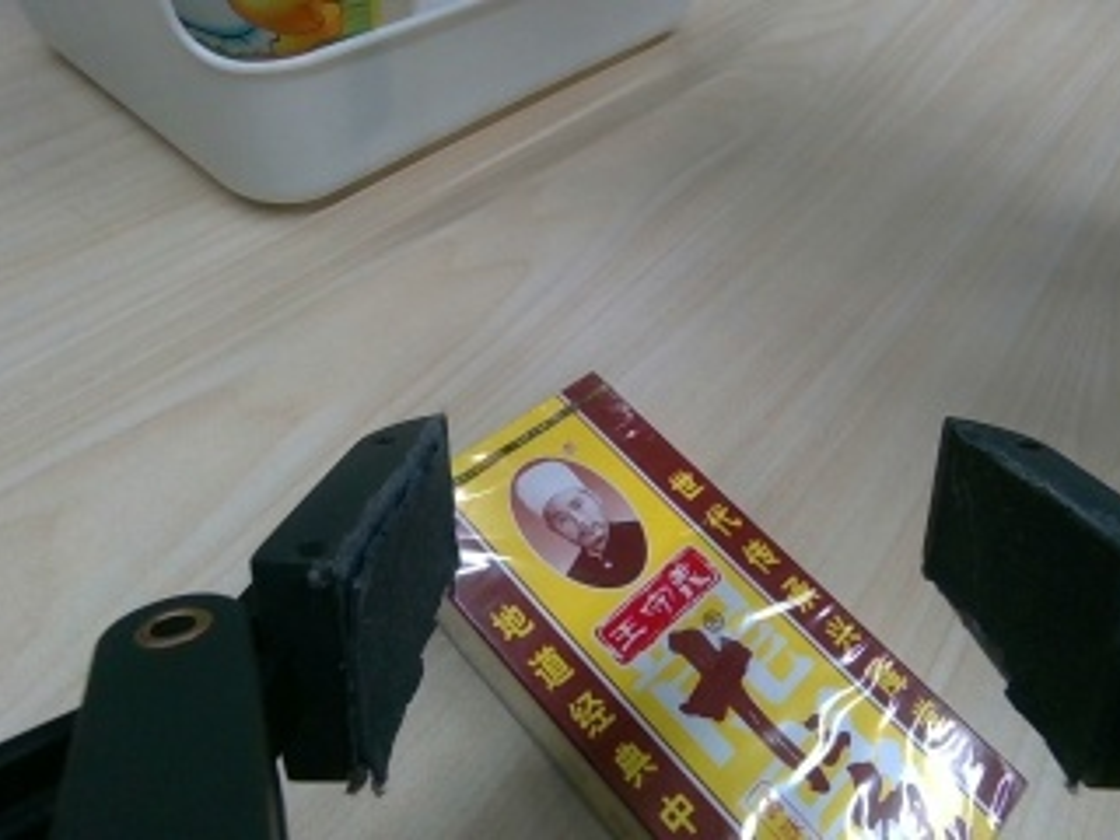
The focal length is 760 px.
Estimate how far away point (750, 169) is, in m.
0.277
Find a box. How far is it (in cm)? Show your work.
Location: (733, 719)
Edges: (584, 793), (800, 568)
Size in the image = √((800 − 584)² + (793 − 568)²) = 312 px
Physical size ≈ 6.0 cm
Distance from the camera = focal length × physical size / size in the image = 760 × 6.0 / 312 = 14.6 cm
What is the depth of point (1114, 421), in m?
0.235
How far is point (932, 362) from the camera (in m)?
0.236
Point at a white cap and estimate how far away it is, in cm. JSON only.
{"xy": [547, 481], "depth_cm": 15.9}
